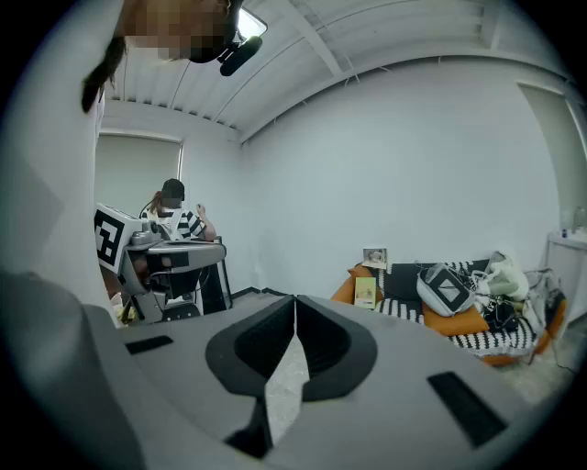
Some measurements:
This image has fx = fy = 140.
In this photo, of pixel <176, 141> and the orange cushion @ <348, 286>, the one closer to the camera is the orange cushion @ <348, 286>.
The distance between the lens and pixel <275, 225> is 2.0 m.
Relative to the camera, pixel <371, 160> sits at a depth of 1.1 m.
